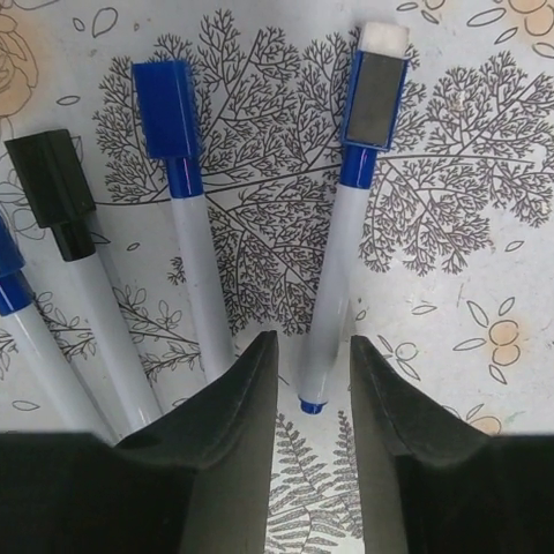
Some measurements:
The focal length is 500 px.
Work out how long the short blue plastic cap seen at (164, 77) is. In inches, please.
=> 0.9
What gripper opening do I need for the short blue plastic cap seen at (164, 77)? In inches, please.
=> 0.5
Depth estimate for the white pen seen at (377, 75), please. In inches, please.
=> 4.8
